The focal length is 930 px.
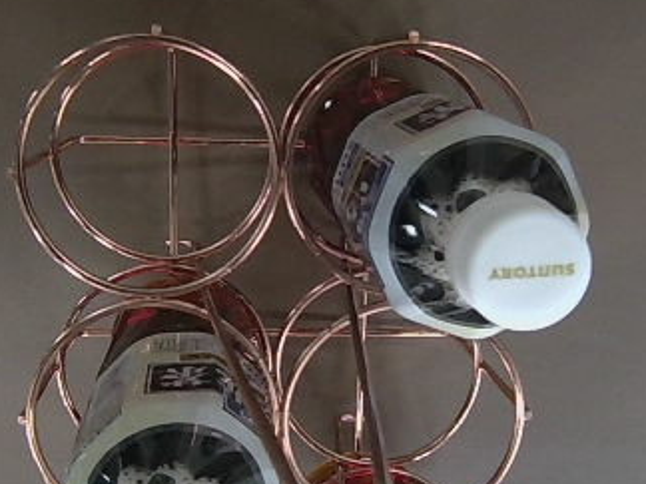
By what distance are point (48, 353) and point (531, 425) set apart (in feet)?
0.77

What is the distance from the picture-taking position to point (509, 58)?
413mm

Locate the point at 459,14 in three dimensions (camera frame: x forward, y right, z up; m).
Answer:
(0.409, 0.060, 0.099)

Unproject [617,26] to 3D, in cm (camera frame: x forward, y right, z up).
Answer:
(40.9, 12.8, 9.4)

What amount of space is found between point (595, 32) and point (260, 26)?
0.15 m

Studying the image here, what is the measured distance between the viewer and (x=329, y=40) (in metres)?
0.41

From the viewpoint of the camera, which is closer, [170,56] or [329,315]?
[170,56]

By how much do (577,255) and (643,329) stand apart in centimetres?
22.5

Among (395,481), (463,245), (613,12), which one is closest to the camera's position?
(463,245)

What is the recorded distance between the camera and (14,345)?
17.64 inches

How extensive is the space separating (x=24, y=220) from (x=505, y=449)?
0.26 metres

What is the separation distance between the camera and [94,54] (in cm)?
41.5

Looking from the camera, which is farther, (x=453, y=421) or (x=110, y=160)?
(x=453, y=421)

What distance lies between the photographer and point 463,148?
261mm

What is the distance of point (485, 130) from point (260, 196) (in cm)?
17.4

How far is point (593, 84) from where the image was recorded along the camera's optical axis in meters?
0.41

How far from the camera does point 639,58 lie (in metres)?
0.41

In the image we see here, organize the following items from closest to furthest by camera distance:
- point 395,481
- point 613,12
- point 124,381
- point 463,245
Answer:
point 463,245
point 124,381
point 613,12
point 395,481

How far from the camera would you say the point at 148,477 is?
0.26 m

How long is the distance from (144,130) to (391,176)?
0.18 metres

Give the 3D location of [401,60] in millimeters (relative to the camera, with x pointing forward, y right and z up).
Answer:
(413, 35, 80)

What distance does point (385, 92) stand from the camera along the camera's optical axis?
1.223 feet

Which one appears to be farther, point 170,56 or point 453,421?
point 453,421
